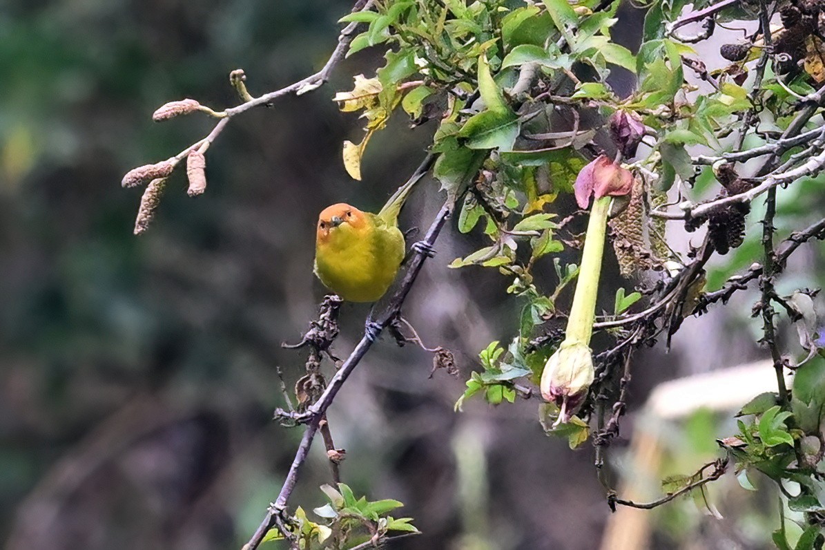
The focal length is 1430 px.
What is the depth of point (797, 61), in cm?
83.8
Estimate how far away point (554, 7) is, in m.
0.770
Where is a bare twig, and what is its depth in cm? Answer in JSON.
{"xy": [669, 497], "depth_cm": 86.5}
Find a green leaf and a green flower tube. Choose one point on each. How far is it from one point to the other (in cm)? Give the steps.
Green leaf: at (530, 57), depth ≈ 77.6 cm
Green flower tube: at (583, 309), depth ≈ 70.9 cm
Offset across the image ≈ 13.7 cm
Depth offset = 77.6 − 70.9 = 6.7 cm
Straight-line distance = √(offset across the image² + depth offset²) = √(13.7² + 6.7²) = 15.3 cm
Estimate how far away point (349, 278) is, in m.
1.180
